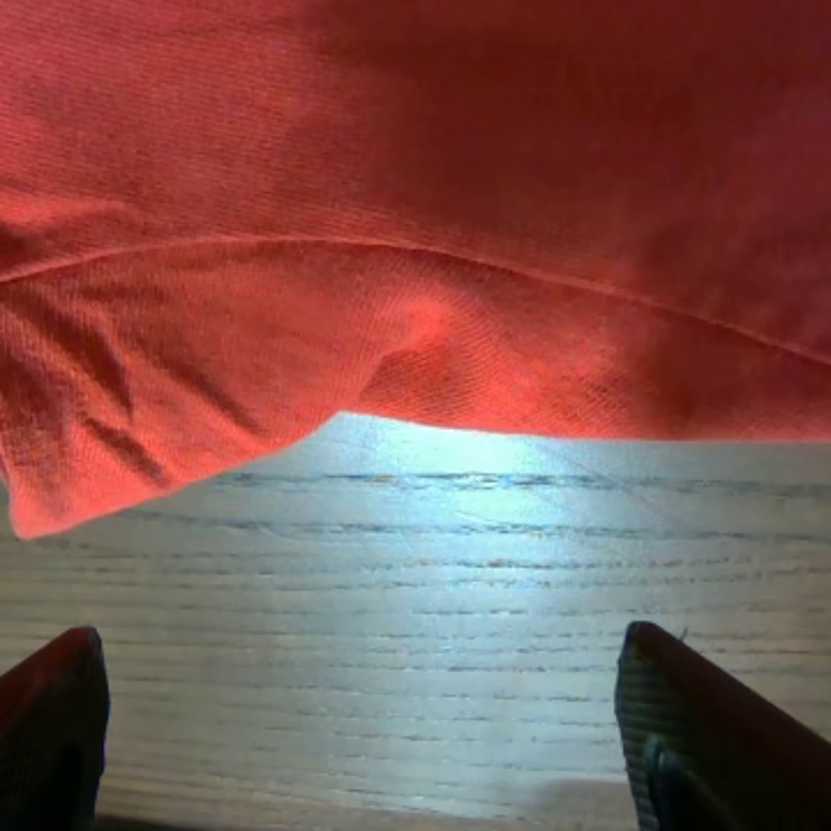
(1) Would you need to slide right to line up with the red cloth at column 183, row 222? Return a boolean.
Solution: False
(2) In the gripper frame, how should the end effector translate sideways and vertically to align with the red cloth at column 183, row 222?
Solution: The gripper should go 2.6 centimetres left and 5.1 centimetres up.
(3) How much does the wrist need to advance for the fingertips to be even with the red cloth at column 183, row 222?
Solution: That'd be 3.9 centimetres.
